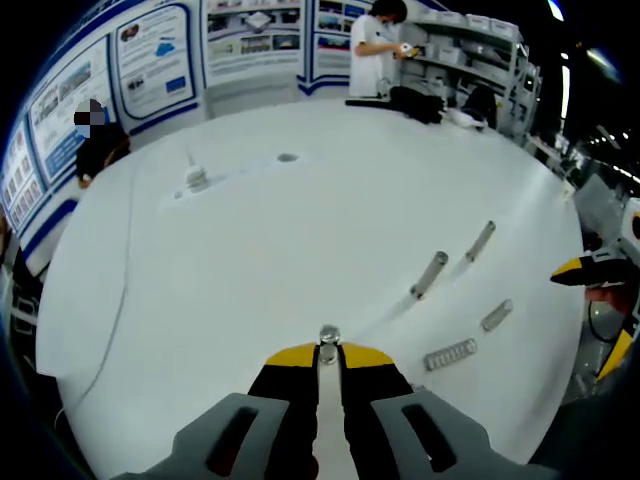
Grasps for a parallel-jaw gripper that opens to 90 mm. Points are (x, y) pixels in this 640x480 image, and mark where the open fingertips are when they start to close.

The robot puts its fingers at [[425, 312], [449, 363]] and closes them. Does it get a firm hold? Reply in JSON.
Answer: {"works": false, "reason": "slips"}

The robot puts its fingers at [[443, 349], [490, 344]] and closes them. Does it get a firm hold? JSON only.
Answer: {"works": false, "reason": "slips"}

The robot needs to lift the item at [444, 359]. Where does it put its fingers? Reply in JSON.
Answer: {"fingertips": [[457, 325], [468, 374]]}

